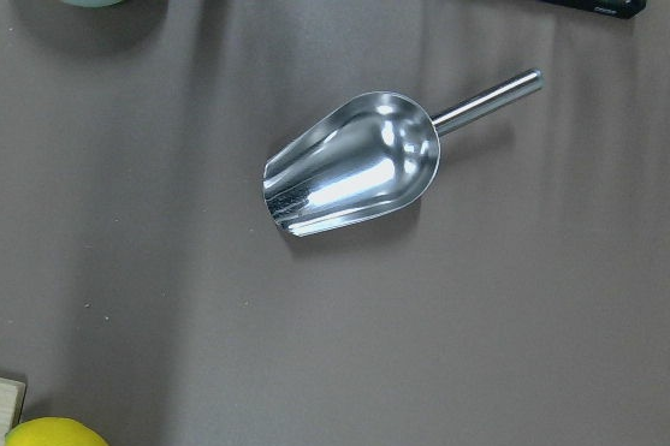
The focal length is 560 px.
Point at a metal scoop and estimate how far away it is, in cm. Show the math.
Location: (366, 161)
Endpoints: (373, 93), (430, 181)
Apparent size = √((430 - 373)² + (181 - 93)²) = 105 px
Physical size ≈ 8.5 cm
Depth = focal length × physical size / apparent size = 560 × 8.5 / 105 = 45.3 cm
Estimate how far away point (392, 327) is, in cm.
48.6
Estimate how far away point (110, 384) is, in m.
0.47
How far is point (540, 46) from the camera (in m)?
0.50
